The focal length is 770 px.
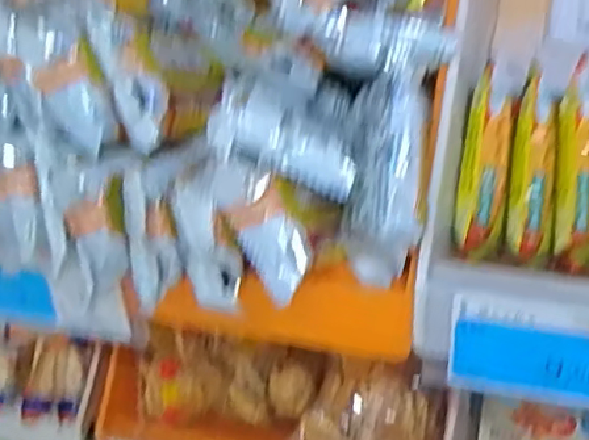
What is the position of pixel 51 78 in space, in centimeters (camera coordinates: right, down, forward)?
(-9.1, -5.3, 30.0)

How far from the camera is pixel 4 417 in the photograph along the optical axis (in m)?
0.51

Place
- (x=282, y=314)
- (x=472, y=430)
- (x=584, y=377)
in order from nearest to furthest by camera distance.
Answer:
1. (x=584, y=377)
2. (x=282, y=314)
3. (x=472, y=430)

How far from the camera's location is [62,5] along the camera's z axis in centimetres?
30.5

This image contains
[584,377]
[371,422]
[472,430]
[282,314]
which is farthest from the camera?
[472,430]

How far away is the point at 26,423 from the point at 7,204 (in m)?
0.23

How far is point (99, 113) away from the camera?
0.30 metres

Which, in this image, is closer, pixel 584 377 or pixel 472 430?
pixel 584 377

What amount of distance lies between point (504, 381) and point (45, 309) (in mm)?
205

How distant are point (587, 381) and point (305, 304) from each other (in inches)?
4.24

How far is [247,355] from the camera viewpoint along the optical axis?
1.589ft

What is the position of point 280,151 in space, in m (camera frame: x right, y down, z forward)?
(-0.004, -0.023, 0.265)

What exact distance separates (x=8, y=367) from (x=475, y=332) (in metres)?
0.35

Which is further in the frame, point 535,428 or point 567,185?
point 535,428

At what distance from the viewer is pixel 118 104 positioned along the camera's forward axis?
0.972 feet

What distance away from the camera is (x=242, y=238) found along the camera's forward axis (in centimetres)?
26.6

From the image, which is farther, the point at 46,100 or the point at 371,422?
the point at 371,422

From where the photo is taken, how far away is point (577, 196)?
0.29 m

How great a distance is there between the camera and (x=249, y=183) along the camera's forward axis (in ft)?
0.90

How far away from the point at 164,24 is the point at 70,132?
0.283 ft

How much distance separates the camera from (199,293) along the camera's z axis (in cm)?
28.0

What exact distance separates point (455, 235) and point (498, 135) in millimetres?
45

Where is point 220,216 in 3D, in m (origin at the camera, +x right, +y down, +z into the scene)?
(-0.025, -0.001, 0.269)
